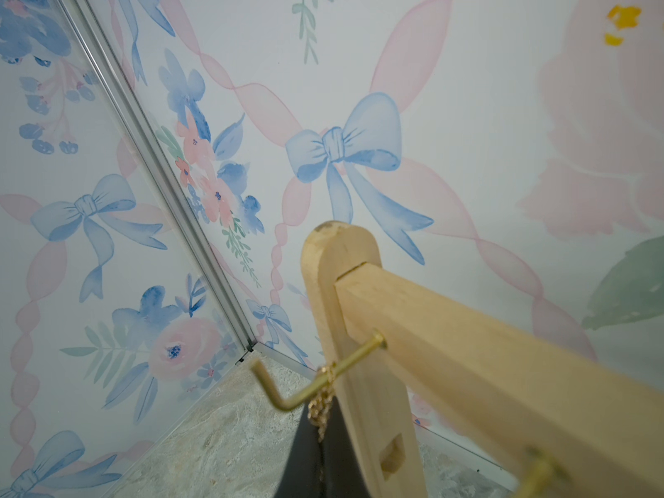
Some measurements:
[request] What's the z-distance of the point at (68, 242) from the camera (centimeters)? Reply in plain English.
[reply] 43.7 centimeters, roughly.
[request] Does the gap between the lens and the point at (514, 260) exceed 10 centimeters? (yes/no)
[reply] Yes
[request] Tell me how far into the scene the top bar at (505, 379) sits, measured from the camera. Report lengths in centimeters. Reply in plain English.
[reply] 4.9 centimeters from the camera.
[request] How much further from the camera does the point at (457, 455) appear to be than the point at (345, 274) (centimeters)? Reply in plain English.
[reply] My estimate is 26.5 centimeters.
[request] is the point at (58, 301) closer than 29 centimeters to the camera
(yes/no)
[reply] No
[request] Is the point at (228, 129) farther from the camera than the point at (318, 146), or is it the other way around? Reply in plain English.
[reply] The point at (228, 129) is further.
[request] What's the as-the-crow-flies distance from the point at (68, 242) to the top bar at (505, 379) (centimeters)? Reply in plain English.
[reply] Straight line: 59.9 centimeters.
